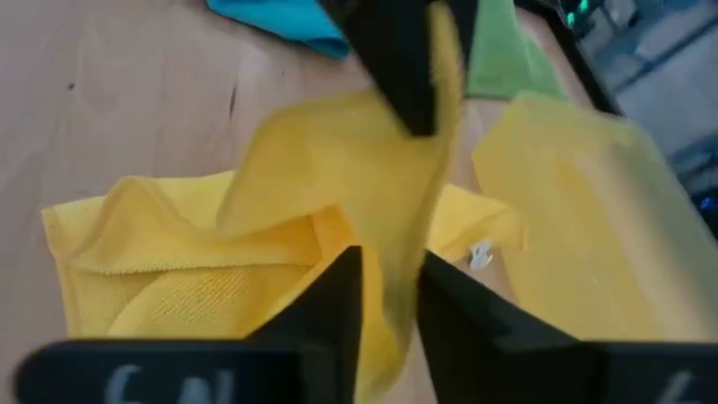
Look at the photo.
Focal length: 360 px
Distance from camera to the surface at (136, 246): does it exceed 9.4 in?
Nope.
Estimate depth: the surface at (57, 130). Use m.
0.188 m.
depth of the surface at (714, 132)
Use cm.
243.5 cm.
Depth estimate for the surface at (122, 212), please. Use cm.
16.8 cm.
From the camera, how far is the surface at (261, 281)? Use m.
0.188 m.
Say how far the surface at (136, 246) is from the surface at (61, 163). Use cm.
6.4 cm.
